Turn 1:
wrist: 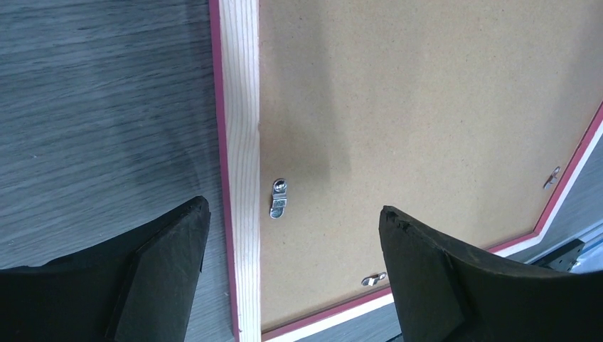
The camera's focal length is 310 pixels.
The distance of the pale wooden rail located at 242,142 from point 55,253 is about 10.0 cm.
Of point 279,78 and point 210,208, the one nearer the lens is point 279,78.
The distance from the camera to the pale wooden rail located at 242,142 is 14.2 cm.
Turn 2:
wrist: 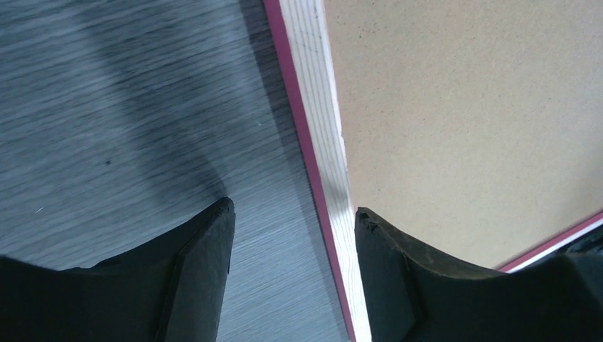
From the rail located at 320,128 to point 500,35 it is 10.6 cm.
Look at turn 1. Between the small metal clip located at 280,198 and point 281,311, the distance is 10.0 cm.
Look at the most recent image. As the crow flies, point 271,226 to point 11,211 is 11.2 cm.
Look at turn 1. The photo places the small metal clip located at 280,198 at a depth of 17.2 cm.
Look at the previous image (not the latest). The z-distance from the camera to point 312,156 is 16.8 cm.
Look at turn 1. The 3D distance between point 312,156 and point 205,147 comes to 5.6 cm.
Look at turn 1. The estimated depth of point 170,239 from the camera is 10.3 cm.
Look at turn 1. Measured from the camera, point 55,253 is 14.0 cm away.
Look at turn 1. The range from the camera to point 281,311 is 22.2 cm.
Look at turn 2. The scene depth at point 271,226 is 17.5 cm.
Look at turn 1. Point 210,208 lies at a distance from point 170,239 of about 6.1 cm.
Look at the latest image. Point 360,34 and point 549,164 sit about 20.7 cm from each other.
